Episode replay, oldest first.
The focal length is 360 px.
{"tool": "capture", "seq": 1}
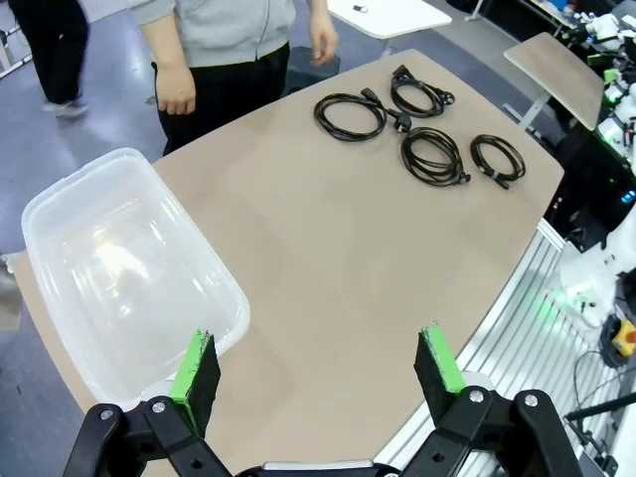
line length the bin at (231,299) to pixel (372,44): 269 cm
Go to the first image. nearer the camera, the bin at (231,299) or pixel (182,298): the bin at (231,299)
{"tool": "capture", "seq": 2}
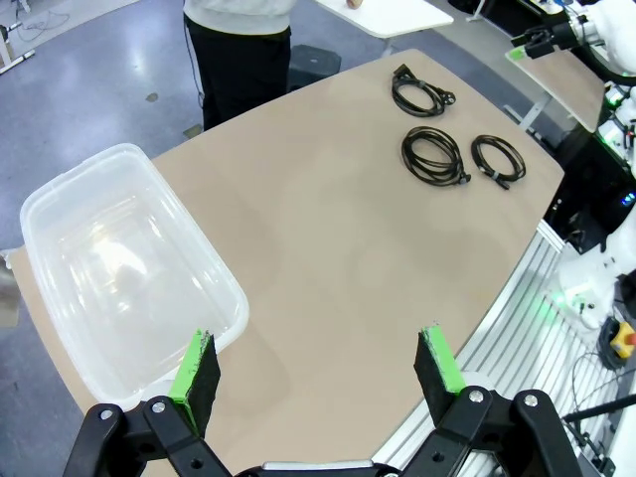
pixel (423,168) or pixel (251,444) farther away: pixel (423,168)
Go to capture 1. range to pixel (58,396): 108 cm
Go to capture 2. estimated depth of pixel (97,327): 43 cm
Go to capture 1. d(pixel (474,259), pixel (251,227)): 41 cm
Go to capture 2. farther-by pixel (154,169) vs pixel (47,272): 9 cm
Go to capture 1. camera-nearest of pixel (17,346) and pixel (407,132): pixel (407,132)
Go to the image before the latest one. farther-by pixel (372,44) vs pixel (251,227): 191 cm
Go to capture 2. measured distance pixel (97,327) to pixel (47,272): 11 cm
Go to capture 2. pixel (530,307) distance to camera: 79 cm
